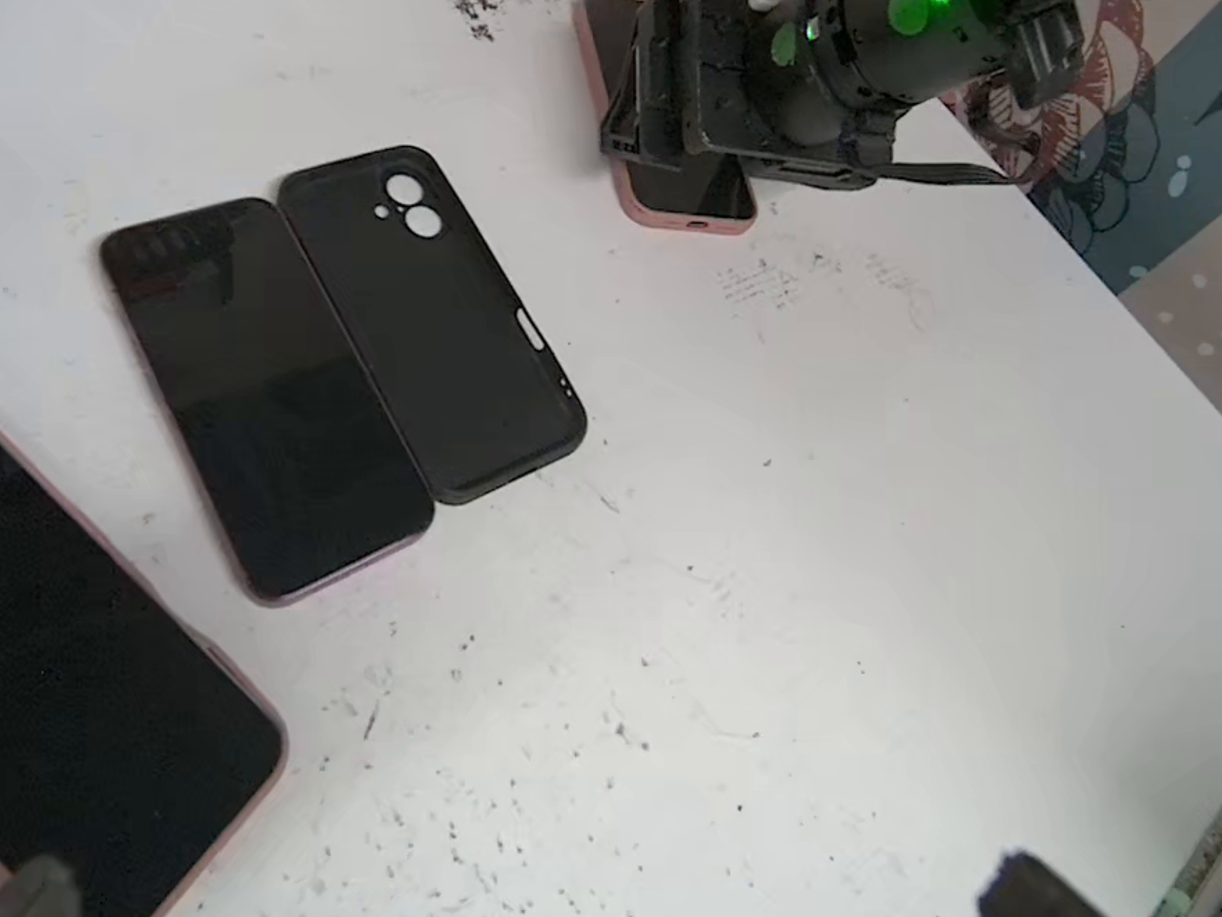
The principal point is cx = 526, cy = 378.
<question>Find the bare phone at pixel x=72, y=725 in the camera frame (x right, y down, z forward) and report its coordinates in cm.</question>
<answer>-12.7, 9.4, 26.3</answer>
